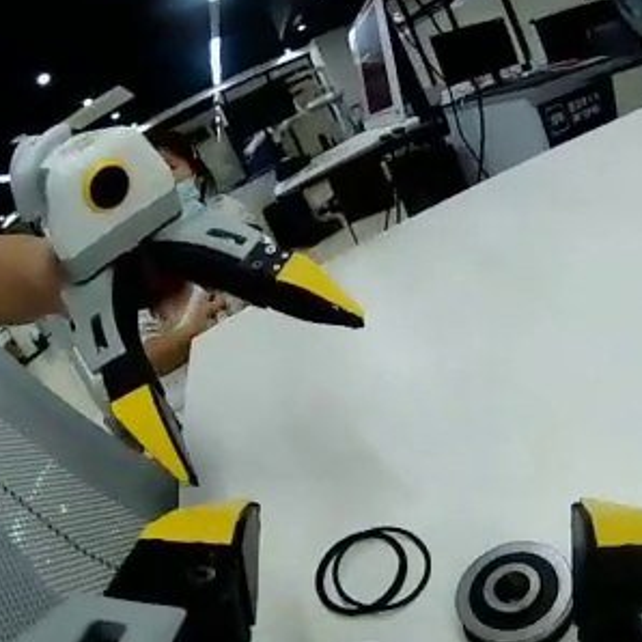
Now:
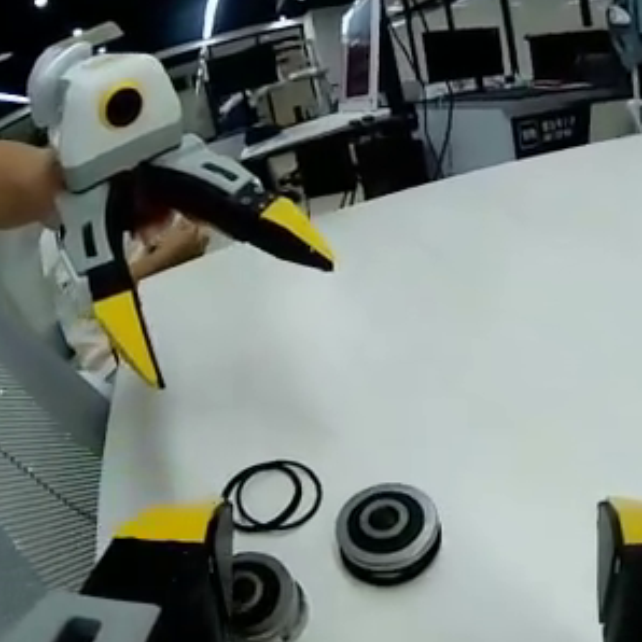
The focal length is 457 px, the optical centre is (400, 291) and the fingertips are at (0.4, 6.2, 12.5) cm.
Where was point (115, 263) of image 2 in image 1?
[128, 355]
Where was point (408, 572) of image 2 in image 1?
out of view
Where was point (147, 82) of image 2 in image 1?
[130, 156]
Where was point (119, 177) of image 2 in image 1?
[121, 260]
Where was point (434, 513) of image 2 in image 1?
[566, 572]
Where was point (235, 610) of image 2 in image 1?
out of view
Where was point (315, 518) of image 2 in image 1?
[427, 591]
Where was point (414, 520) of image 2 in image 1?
[547, 585]
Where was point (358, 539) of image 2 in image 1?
[484, 614]
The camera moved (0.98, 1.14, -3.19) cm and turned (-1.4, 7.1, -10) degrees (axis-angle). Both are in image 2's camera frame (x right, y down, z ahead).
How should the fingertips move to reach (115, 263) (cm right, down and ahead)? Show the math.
In image 1: (128, 355)
Lens distortion: too large to triangulate
Estimated depth ≈ 19.2 cm
Right of the camera ≈ -14.0 cm
Down from the camera ≈ -1.3 cm
From the fingertips = (right, down, depth) - fingertips = (-14.0, -1.3, 19.2) - (0.4, 6.2, 12.5) = (-14.4, -7.5, 6.7) cm
Between the fingers? no
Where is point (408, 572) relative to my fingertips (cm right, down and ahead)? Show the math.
In image 1: out of view, so can't triangulate
Estimated depth ≈ 15.3 cm
Right of the camera ≈ 0.3 cm
Down from the camera ≈ 10.9 cm
From the fingertips = (right, down, depth) - fingertips = (0.3, 10.9, 15.3) - (0.4, 6.2, 12.5) = (-0.1, 4.7, 2.8) cm
Between the fingers? no
